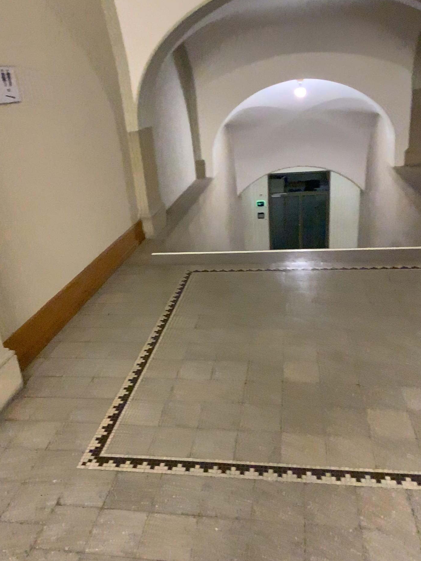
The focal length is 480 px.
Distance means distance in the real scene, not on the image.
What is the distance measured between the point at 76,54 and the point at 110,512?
11.1ft

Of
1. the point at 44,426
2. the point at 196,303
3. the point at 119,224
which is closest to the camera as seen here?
the point at 44,426

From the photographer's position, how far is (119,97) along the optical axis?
469 cm

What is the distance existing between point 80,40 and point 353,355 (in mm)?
3227

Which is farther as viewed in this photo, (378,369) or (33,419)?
(378,369)

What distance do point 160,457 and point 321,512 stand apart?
0.73 meters

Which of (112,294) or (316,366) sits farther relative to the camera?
(112,294)

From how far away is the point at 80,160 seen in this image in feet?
12.7

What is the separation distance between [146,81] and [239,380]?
344 centimetres

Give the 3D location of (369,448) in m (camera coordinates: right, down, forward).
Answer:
(0.70, 0.74, 2.13)

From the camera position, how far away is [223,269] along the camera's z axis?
4.30 metres

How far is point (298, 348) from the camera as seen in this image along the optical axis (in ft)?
9.64

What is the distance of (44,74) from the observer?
3.31m

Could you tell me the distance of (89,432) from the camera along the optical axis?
7.83 ft

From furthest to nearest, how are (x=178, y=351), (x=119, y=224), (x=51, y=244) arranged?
(x=119, y=224), (x=51, y=244), (x=178, y=351)

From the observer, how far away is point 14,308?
9.75 ft

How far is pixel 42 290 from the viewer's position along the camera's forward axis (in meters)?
3.30

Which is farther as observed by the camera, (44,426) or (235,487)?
(44,426)

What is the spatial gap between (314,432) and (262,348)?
799 millimetres

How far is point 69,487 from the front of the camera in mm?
2059

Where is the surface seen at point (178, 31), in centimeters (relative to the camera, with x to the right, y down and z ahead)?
(-31, -239, 458)

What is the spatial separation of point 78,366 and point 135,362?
1.13ft

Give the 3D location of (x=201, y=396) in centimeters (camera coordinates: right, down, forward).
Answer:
(-5, 62, 259)
